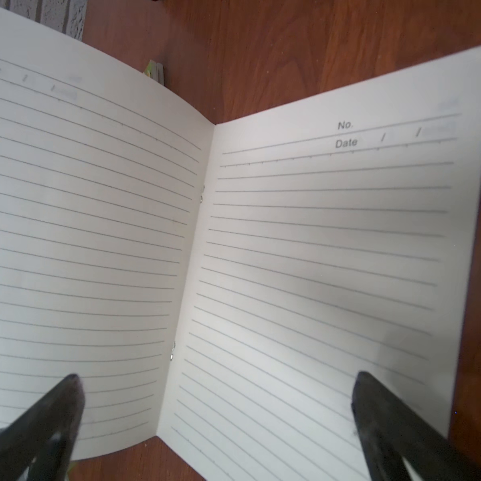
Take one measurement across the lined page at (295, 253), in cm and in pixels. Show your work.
Actual size ≈ 14.2 cm
Edge pixels: (195, 240), (467, 276)
Size in pixels = √((467 - 195)² + (276 - 240)²) = 274 px
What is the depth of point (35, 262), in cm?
14.2
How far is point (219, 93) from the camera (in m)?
0.192
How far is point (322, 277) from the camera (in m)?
0.123
